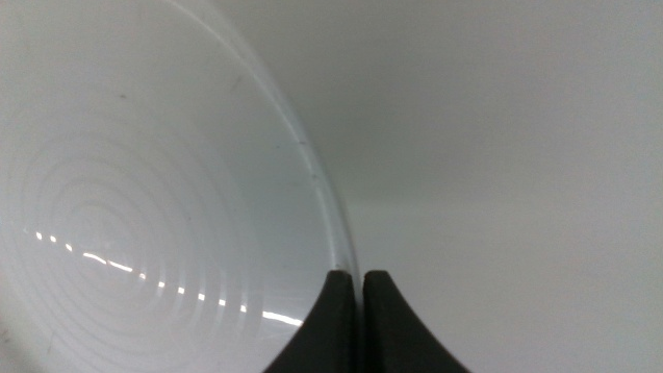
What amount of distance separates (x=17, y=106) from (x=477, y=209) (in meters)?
0.183

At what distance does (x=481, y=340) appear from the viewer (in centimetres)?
22.6

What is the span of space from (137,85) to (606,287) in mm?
205

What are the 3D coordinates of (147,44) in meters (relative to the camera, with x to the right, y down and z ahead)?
(-0.046, -0.036, 0.118)

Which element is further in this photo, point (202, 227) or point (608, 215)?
point (608, 215)

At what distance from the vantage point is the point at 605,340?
212mm

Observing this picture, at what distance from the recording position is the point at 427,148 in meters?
0.223

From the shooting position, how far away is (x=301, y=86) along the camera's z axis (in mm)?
236

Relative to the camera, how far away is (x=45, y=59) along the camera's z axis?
0.419ft

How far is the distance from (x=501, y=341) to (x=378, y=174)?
0.098 m

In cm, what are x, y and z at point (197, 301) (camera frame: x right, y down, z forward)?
(-3.9, 3.3, 13.6)

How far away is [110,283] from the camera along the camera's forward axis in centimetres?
14.4

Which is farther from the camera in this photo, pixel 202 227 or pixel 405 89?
pixel 405 89

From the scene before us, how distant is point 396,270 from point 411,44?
0.356 ft

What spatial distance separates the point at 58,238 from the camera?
0.475 feet

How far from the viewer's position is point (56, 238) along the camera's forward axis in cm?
14.5

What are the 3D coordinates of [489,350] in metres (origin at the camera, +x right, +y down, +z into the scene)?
(0.075, 0.078, 0.226)

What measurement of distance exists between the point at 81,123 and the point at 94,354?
0.257 ft

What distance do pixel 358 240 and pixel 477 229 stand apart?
57 mm

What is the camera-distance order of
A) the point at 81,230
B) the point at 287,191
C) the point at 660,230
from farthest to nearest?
1. the point at 660,230
2. the point at 81,230
3. the point at 287,191

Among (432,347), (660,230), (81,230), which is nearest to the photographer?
(432,347)

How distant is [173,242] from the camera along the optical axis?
0.133m

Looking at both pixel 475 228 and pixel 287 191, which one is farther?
pixel 475 228
